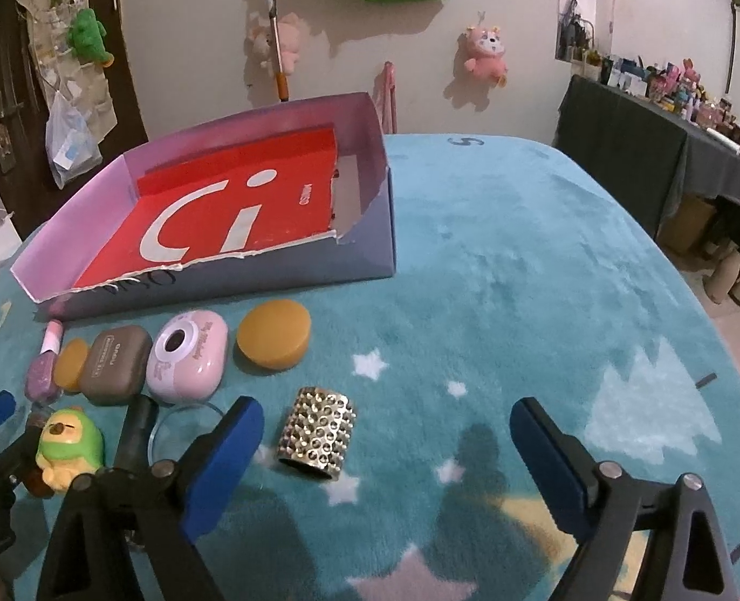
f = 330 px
Input: How far back from the lens is the spot at 539,92?
A. 104.1 cm B. 60.7 cm
Output: A
Input: Looking at this photo, what's the depth of the studded cylinder @ 319,434?
A. 2.4 cm B. 10.7 cm C. 1.1 cm D. 5.0 cm
Output: B
Input: Quick sanity check: the spot at 316,334 more than 40 cm out from the camera?
A. Yes B. No
Output: B
Input: Roughly how far is the spot at 248,157 from the studded cylinder @ 319,434 in the actual scene?
A. 15.5 cm B. 31.5 cm
Output: B
Input: Of the spot at 257,487 and the spot at 141,126, which lies nearer to the camera?
A. the spot at 257,487 B. the spot at 141,126
Output: A
Input: Estimate how far from the lens the spot at 248,157 is.
A. 32.0 cm B. 19.8 cm C. 12.3 cm
Output: A
Input: Camera distance of the spot at 468,101?
A. 110.1 cm B. 159.9 cm C. 232.1 cm D. 337.1 cm
Output: A
